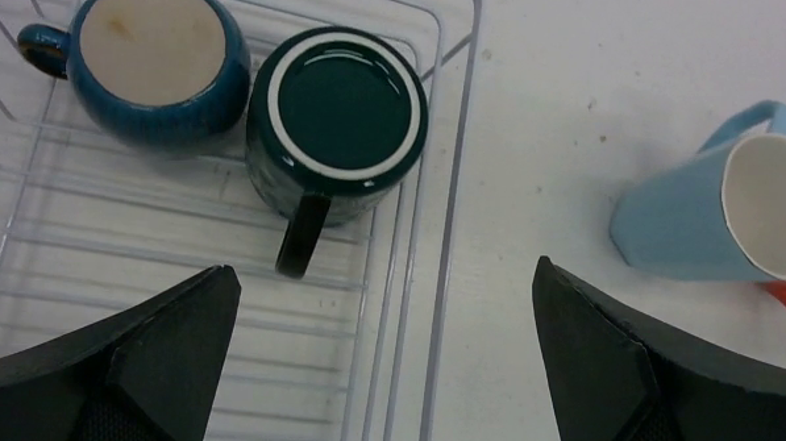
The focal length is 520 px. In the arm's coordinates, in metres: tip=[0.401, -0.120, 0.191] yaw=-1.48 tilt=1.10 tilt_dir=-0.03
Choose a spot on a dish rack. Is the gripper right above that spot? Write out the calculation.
Dish rack: at (94, 224)
Going straight down, the gripper lands at: (322, 327)
Error right in the image ≈ -0.133 m
Error up in the image ≈ 0.055 m
Image right, in the arm's axes = (cos(yaw), sin(yaw)) = (cos(-1.48), sin(-1.48)) = (0.091, -0.996)
Image up, in the arm's axes = (-sin(yaw), cos(yaw)) = (0.996, 0.091)
Move = error right × image right + error up × image up = -0.133 × (0.091, -0.996) + 0.055 × (0.996, 0.091) = (0.043, 0.137) m
New position = tip + move = (0.401, -0.120) + (0.043, 0.137) = (0.444, 0.017) m
Distance to move = √(0.043² + 0.137²) = 0.144 m
Lined up (within 0.02 m)? 0.144 ≥ 0.02, so no
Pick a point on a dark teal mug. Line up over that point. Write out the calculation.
Dark teal mug: at (337, 108)
Going straight down, the gripper lands at: (322, 327)
Error right in the image ≈ -0.008 m, ignoring height (the point only appears right of the landing spot because of the viewpoint)
Error up in the image ≈ 0.092 m
Image right, in the arm's axes = (cos(yaw), sin(yaw)) = (cos(-1.48), sin(-1.48)) = (0.091, -0.996)
Image up, in the arm's axes = (-sin(yaw), cos(yaw)) = (0.996, 0.091)
Move = error right × image right + error up × image up = -0.008 × (0.091, -0.996) + 0.092 × (0.996, 0.091) = (0.091, 0.016) m
New position = tip + move = (0.401, -0.120) + (0.091, 0.016) = (0.492, -0.104) m
Distance to move = √(0.091² + 0.016²) = 0.092 m
Lined up to begin with (within 0.02 m)? 0.092 ≥ 0.02, so no
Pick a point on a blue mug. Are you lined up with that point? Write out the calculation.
Blue mug: at (153, 58)
Going straight down, the gripper lands at: (322, 327)
Error right in the image ≈ -0.090 m
Error up in the image ≈ 0.115 m
Image right, in the arm's axes = (cos(yaw), sin(yaw)) = (cos(-1.48), sin(-1.48)) = (0.091, -0.996)
Image up, in the arm's axes = (-sin(yaw), cos(yaw)) = (0.996, 0.091)
Move = error right × image right + error up × image up = -0.090 × (0.091, -0.996) + 0.115 × (0.996, 0.091) = (0.106, 0.100) m
New position = tip + move = (0.401, -0.120) + (0.106, 0.100) = (0.507, -0.020) m
Distance to move = √(0.106² + 0.100²) = 0.146 m
Lined up (within 0.02 m)? 0.146 ≥ 0.02, so no
